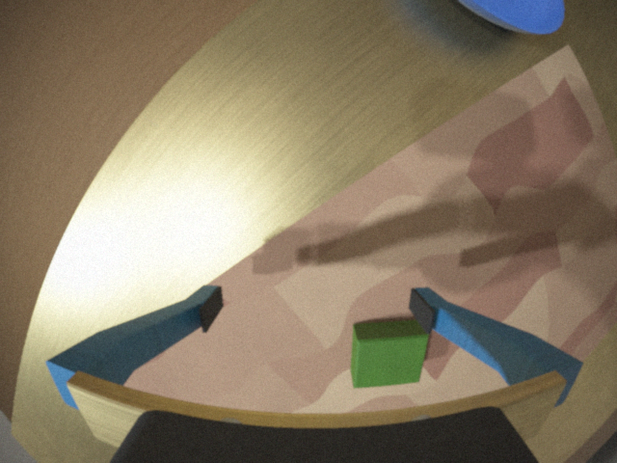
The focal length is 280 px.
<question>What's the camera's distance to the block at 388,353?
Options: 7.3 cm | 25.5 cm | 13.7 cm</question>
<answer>13.7 cm</answer>
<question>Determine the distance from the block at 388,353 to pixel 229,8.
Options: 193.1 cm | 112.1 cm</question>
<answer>112.1 cm</answer>
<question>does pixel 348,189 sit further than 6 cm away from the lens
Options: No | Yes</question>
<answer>Yes</answer>
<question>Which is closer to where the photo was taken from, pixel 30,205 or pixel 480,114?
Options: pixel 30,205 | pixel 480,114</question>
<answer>pixel 480,114</answer>
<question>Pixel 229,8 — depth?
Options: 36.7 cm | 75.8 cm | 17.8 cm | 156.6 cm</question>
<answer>75.8 cm</answer>
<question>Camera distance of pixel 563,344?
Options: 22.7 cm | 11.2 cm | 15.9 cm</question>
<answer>15.9 cm</answer>
